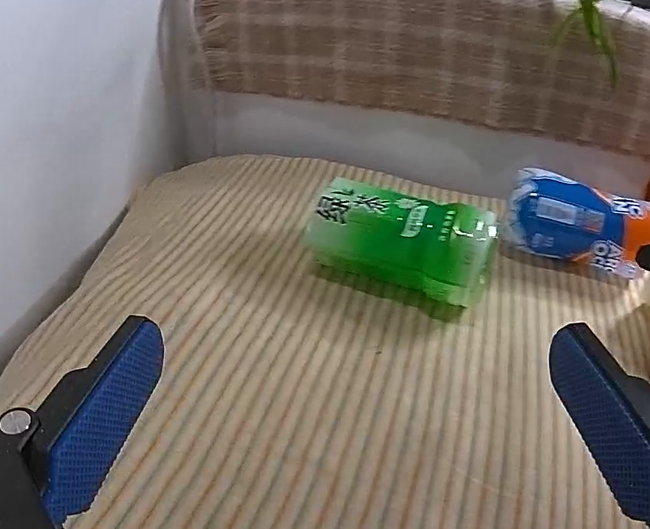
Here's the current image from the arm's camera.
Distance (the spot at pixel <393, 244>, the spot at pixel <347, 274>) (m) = 0.05
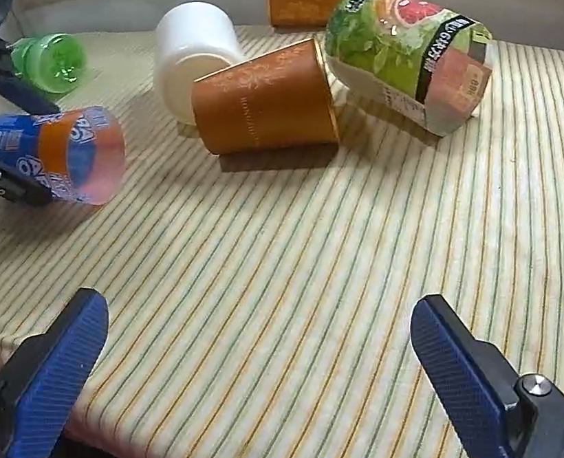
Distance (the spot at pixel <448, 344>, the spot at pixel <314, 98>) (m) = 0.17
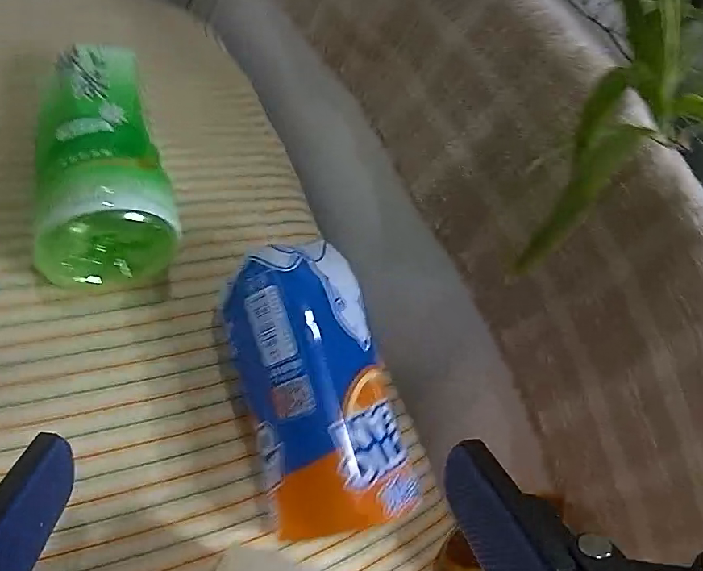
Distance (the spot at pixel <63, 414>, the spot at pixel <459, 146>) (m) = 0.23
